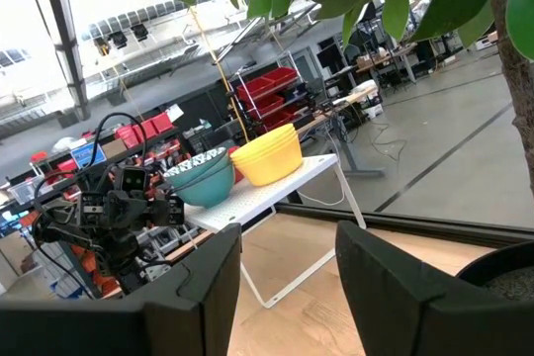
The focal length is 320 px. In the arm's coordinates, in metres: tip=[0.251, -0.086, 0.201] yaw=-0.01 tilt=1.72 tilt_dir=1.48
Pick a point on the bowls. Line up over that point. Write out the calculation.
Bowls: at (269, 158)
Spot straight below the gripper: below the picture
Gap right in the picture ≈ 0.000 m
Gap up in the picture ≈ 0.388 m
Picture right, in the arm's axes = (cos(yaw), sin(yaw)) = (cos(-0.01), sin(-0.01)) = (1.000, -0.010)
Picture up, in the arm's axes = (-sin(yaw), cos(yaw)) = (0.010, 1.000)
Move = gap right × picture right + gap up × picture up = 0.000 × (1.000, -0.010) + 0.388 × (0.010, 1.000) = (0.004, 0.388) m
Goal = tip + move = (0.251, -0.086) + (0.004, 0.388) = (0.255, 0.302) m
Distance to move = √(0.004² + 0.388²) = 0.388 m
Lined up already (within 0.02 m)? 0.388 ≥ 0.02, so no
